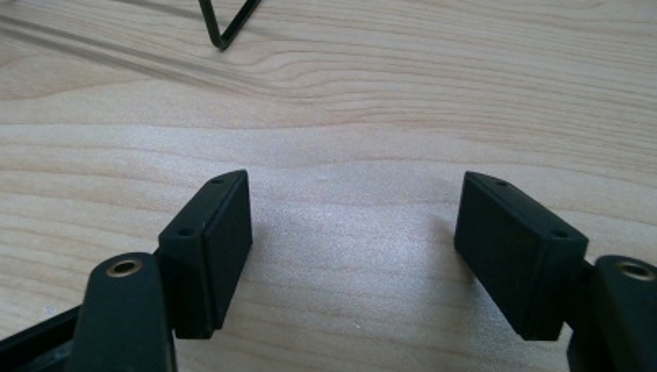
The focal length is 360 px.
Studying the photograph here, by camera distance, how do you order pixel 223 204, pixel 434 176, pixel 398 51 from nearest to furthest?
pixel 223 204, pixel 434 176, pixel 398 51

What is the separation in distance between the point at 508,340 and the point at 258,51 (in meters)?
0.133

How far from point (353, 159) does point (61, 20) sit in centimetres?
14.5

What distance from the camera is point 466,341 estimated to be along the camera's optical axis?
94mm

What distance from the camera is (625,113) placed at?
132mm

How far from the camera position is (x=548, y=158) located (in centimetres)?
12.2

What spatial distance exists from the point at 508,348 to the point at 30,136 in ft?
0.547

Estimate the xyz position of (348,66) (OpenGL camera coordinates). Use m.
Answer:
(0.008, 0.048, -0.142)

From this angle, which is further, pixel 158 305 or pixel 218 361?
pixel 218 361

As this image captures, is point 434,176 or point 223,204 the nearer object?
point 223,204

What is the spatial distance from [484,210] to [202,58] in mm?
121

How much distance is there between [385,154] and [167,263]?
79mm

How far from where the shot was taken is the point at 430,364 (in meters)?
0.091

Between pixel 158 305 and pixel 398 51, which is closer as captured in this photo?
pixel 158 305

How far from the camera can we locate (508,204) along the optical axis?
0.075m

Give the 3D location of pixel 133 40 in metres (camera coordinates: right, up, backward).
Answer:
(-0.082, 0.061, -0.148)

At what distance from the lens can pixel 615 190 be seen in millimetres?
117

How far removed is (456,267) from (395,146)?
0.146 feet

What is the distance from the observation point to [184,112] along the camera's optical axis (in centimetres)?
13.0

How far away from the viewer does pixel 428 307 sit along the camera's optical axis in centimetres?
9.8

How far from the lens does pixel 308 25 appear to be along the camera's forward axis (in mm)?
154

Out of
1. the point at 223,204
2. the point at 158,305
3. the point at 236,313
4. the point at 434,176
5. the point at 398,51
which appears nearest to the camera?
the point at 158,305

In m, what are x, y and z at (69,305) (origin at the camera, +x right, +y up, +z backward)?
(-0.071, -0.033, -0.097)
